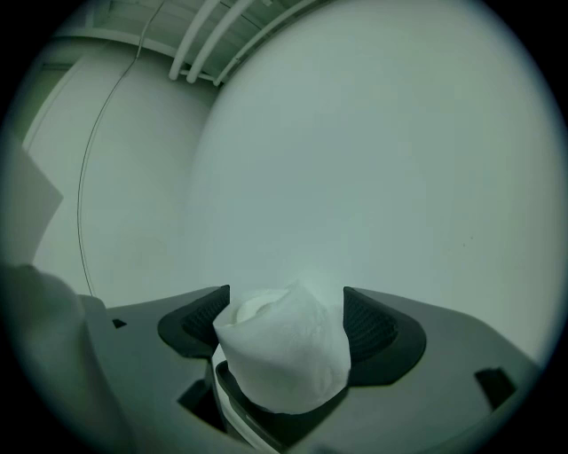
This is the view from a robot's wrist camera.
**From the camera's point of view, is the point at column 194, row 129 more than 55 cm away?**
Yes.

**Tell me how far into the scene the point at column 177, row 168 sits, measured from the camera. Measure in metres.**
0.821

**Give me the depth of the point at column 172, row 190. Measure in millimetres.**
805

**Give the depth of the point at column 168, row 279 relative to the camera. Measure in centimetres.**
74.9

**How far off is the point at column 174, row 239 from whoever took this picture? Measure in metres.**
0.809

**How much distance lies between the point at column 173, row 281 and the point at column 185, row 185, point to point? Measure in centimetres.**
72.4

